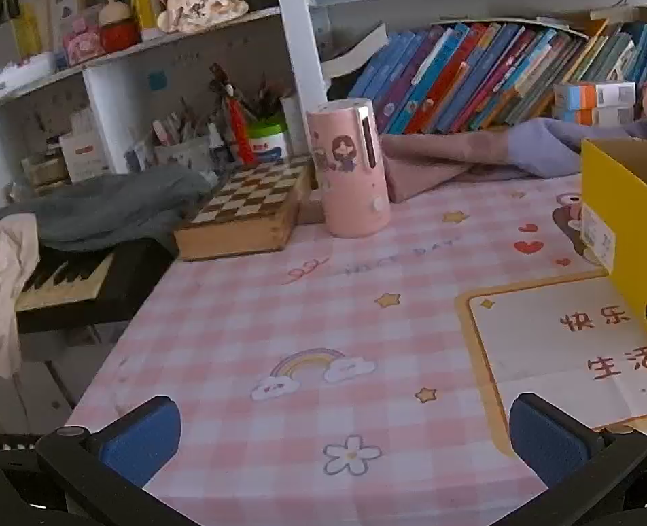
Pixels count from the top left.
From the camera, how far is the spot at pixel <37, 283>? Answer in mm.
683 mm.

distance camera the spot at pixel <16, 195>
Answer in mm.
1058 mm.

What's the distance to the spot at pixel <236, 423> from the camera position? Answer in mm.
379 mm.

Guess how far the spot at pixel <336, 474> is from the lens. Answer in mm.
318 mm.

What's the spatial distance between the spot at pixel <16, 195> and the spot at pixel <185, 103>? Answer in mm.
474 mm.

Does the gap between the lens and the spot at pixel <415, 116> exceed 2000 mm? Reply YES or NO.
NO.

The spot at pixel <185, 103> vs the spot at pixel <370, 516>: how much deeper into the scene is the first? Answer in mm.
753 mm.

